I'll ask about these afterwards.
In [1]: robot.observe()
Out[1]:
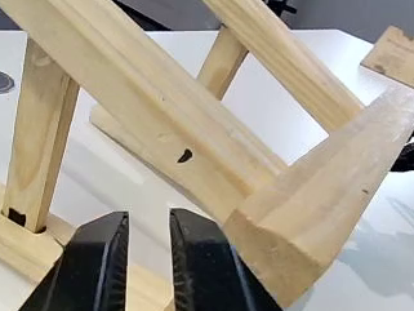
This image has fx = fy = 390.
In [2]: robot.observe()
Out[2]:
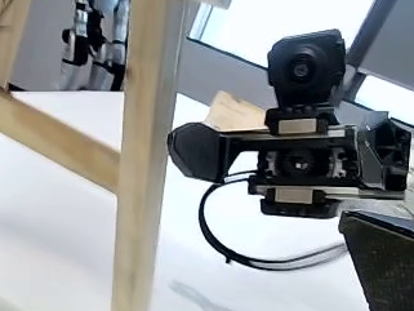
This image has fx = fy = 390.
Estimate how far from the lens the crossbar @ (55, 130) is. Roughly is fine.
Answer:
approximately 9 in
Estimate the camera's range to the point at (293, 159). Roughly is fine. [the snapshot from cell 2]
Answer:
approximately 9 in
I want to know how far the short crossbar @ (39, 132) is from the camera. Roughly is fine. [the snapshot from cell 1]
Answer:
approximately 8 in
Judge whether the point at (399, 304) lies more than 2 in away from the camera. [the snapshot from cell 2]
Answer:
yes
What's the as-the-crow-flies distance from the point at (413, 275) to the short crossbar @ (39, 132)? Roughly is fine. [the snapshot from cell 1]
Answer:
approximately 13 in
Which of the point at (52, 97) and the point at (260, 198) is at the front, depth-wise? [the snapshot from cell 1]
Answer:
the point at (260, 198)
